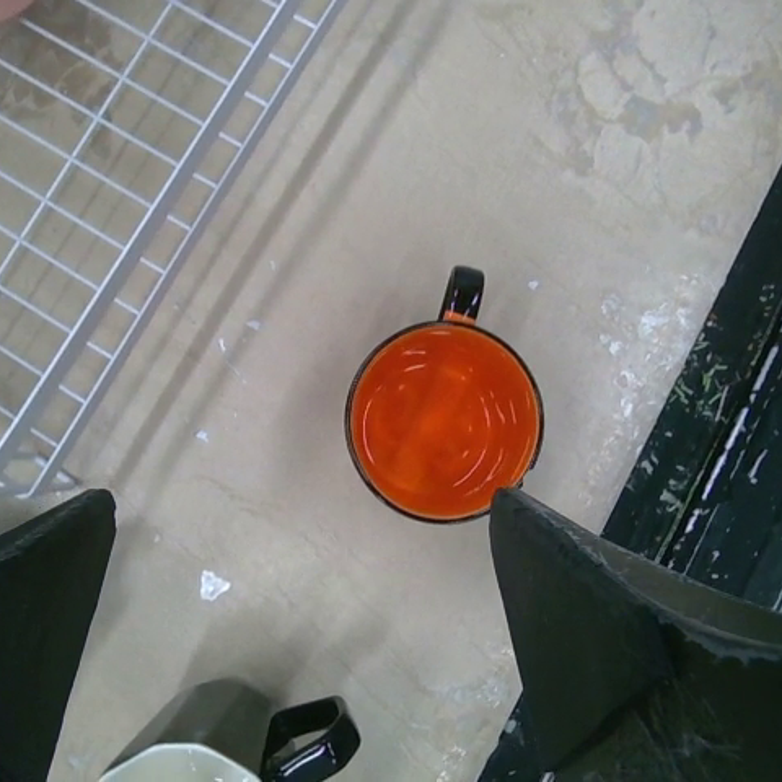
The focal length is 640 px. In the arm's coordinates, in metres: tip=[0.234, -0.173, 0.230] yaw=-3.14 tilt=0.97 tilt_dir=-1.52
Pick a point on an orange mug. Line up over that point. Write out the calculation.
Orange mug: at (443, 422)
Going straight down, the gripper lands at: (343, 490)
Offset right in the image ≈ 0.057 m
Offset up in the image ≈ 0.038 m
Image right, in the arm's axes = (cos(yaw), sin(yaw)) = (cos(-3.14), sin(-3.14)) = (-1.000, -0.002)
Image up, in the arm's axes = (-sin(yaw), cos(yaw)) = (0.002, -1.000)
Move = offset right × image right + offset up × image up = 0.057 × (-1.000, -0.002) + 0.038 × (0.002, -1.000) = (-0.057, -0.038) m
New position = tip + move = (0.234, -0.173) + (-0.057, -0.038) = (0.177, -0.211) m
Distance to move = √((-0.057)² + (-0.038)²) = 0.069 m
Lined up before the move (within 0.02 m)? 0.069 ≥ 0.02, so no
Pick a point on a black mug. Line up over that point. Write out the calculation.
Black mug: at (214, 748)
Going straight down, the gripper lands at: (343, 490)
Offset right in the image ≈ -0.046 m
Offset up in the image ≈ -0.098 m
Image right, in the arm's axes = (cos(yaw), sin(yaw)) = (cos(-3.14), sin(-3.14)) = (-1.000, -0.002)
Image up, in the arm's axes = (-sin(yaw), cos(yaw)) = (0.002, -1.000)
Move = offset right × image right + offset up × image up = -0.046 × (-1.000, -0.002) + (-0.098) × (0.002, -1.000) = (0.046, 0.098) m
New position = tip + move = (0.234, -0.173) + (0.046, 0.098) = (0.280, -0.075) m
Distance to move = √(0.046² + 0.098²) = 0.108 m
Lined up before the move (within 0.02 m)? 0.108 ≥ 0.02, so no
